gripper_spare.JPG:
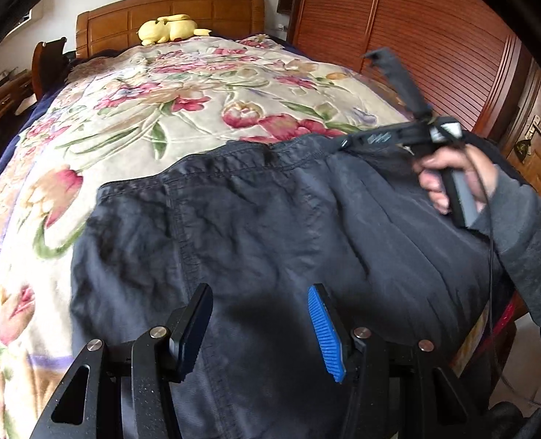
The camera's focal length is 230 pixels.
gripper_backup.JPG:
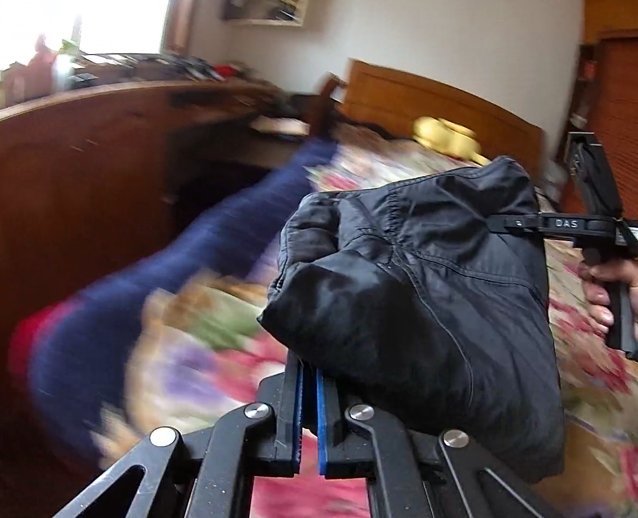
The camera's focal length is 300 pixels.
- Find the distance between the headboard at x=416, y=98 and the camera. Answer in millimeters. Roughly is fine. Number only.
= 1575
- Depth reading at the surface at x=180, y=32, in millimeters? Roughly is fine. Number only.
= 1101
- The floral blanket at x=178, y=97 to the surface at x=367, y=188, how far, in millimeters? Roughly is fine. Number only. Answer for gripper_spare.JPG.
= 454
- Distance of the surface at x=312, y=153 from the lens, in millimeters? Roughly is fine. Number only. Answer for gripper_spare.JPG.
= 277
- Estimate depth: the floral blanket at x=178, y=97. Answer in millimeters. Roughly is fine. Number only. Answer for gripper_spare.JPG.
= 438
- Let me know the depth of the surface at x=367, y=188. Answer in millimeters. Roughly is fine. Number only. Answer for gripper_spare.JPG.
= 233
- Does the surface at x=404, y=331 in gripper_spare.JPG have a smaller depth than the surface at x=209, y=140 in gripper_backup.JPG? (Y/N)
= Y
